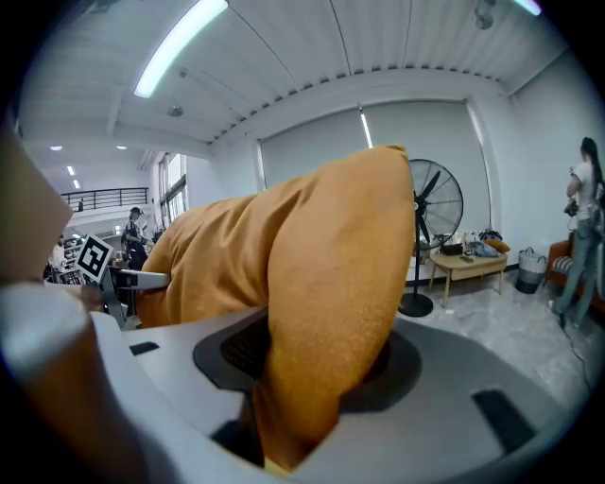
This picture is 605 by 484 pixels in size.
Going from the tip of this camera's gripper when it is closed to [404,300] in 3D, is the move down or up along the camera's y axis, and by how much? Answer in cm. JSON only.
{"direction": "down", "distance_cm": 62.7}

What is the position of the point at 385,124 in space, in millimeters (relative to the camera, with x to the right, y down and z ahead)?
(1098, -1614, 1511)

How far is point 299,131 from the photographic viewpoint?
1.964m

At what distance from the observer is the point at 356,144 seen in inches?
67.73

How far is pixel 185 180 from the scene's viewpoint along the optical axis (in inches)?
139.70

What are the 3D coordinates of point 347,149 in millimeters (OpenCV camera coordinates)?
(581, -1278, 1784)

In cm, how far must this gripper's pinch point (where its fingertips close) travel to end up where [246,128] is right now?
290.1

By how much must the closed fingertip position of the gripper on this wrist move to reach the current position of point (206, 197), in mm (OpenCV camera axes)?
(-2240, -1022, 2658)

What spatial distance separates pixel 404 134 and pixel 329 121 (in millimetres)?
1092

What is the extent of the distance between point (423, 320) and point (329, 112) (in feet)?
9.434

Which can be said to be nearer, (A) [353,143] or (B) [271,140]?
(A) [353,143]

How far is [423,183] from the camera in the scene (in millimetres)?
954

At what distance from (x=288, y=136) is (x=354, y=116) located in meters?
1.066

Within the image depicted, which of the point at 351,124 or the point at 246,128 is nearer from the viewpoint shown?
the point at 351,124

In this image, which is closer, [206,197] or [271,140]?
[271,140]

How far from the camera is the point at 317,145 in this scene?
1.918 m

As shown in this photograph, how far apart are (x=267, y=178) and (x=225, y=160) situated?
1048 millimetres

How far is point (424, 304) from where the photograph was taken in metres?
1.177

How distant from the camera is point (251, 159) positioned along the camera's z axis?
7.129 feet

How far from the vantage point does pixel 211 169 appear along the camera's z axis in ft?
8.466

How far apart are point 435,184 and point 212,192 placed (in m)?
3.597

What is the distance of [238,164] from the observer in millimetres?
2291

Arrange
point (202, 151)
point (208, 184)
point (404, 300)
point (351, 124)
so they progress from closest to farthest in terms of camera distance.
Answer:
point (404, 300), point (351, 124), point (202, 151), point (208, 184)

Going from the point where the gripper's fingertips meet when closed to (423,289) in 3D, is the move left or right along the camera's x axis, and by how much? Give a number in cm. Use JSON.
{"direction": "right", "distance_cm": 149.9}

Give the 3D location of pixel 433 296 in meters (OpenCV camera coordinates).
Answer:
(1.498, 0.665, 1.287)

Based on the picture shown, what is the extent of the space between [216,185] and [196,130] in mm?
1148

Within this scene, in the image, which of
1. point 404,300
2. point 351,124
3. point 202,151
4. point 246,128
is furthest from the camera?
point 202,151
